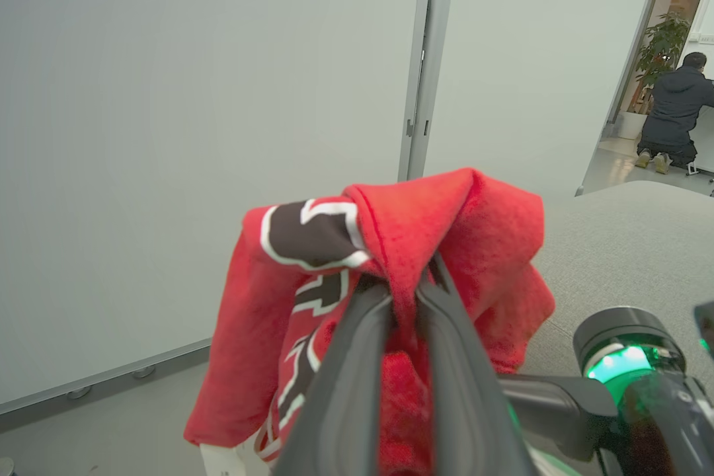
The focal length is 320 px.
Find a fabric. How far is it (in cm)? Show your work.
Location: (683, 90)
Opposite edges: (657, 81), (695, 125)
Apparent size = sqrt((695 - 657)**2 + (125 - 81)**2) = 58 px
Physical size ~ 49.6 cm
Depth = focal length * physical size / apparent size = 320 * 49.6 / 58 = 273.7 cm
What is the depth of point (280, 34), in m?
0.490
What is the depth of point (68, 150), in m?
0.395
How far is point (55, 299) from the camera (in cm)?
44.8
